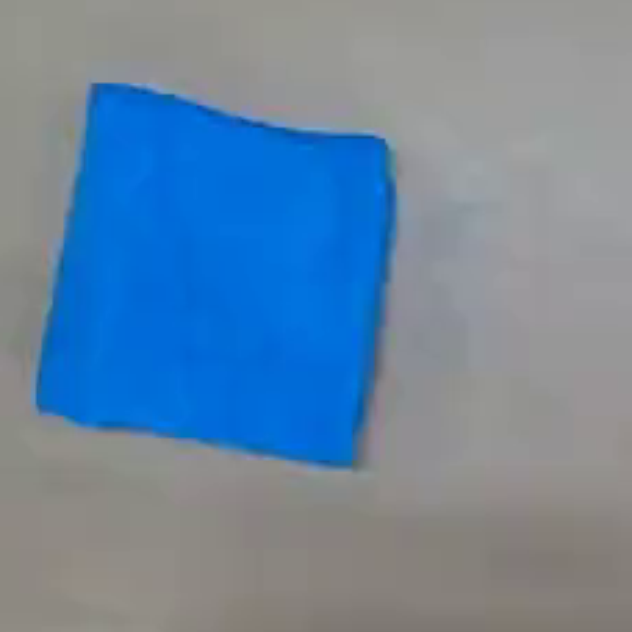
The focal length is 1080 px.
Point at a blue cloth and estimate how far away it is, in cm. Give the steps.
Location: (225, 242)
Endpoints: (61, 247), (377, 308)
Size in pixels = √((377 - 61)² + (308 - 247)²) = 322 px
Actual size ≈ 17.8 cm
Depth = focal length × actual size / size in pixels = 1080 × 17.8 / 322 = 59.7 cm
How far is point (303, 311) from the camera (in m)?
0.586
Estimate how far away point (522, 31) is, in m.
0.598
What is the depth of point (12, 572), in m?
0.653
